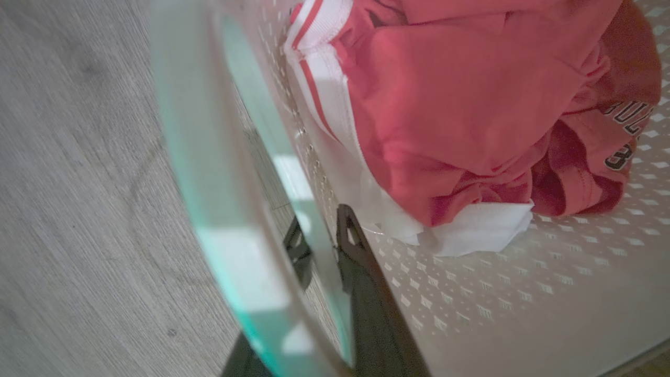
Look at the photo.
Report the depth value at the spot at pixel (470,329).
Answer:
6.0 inches
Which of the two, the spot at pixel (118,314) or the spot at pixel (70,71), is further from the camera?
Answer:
The spot at pixel (118,314)
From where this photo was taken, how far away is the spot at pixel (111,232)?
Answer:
9.4 inches
